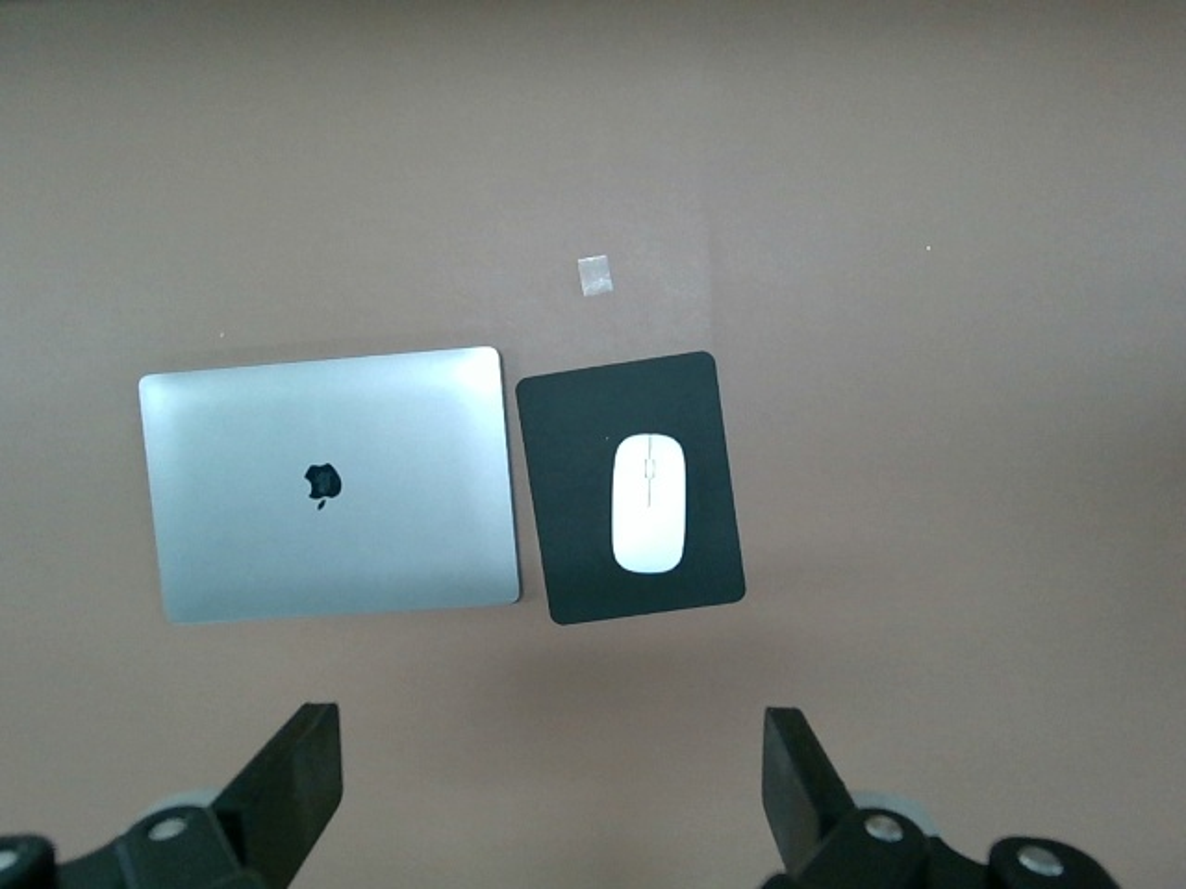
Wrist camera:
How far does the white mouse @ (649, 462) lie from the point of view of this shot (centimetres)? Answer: It's roughly 57.7 cm from the lens.
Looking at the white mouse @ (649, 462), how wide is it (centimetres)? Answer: 5.8 cm wide.
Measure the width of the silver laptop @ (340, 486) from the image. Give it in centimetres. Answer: It's about 20.6 cm across.
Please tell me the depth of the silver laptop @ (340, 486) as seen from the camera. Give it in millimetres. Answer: Close to 587 mm.
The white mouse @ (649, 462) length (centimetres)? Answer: Around 11.3 cm long.
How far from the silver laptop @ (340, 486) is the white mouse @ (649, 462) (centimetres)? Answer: Looks like 25.3 cm.
